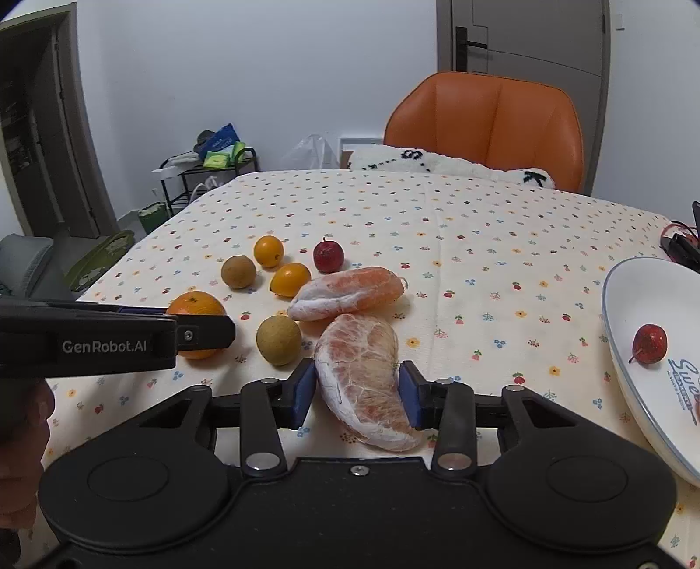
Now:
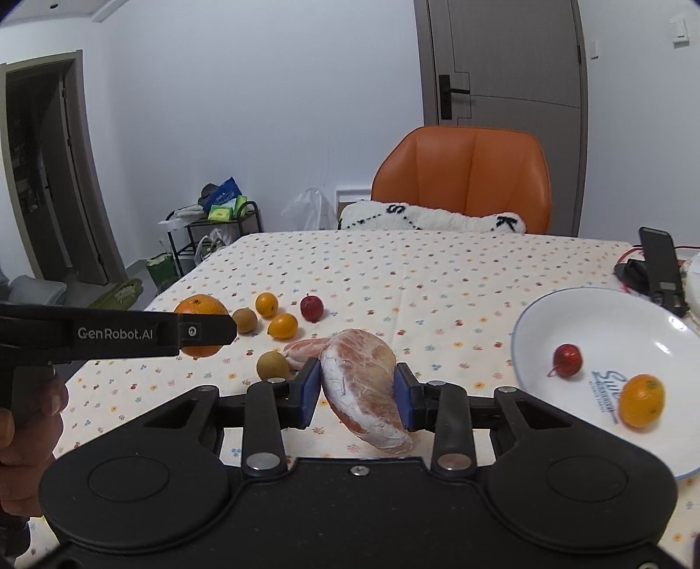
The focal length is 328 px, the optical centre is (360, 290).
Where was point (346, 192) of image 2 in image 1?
[350, 140]
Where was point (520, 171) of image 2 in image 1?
[550, 127]
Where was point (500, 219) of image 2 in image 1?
[528, 174]
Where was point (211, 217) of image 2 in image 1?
[207, 164]
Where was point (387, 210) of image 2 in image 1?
[402, 155]
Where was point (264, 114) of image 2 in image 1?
[267, 58]
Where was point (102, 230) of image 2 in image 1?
[94, 182]
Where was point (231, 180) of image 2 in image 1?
[229, 126]
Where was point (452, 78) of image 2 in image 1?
[469, 31]
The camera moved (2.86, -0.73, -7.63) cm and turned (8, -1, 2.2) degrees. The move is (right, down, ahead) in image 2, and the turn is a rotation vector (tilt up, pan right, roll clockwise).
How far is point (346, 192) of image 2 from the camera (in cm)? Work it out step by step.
In image 1: (350, 140)
Lens distortion: too large to triangulate
Depth by eye ≈ 173.3 cm
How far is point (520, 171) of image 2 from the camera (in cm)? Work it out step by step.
In image 1: (550, 127)
Lens distortion: too large to triangulate
Depth by eye ≈ 65.8 cm
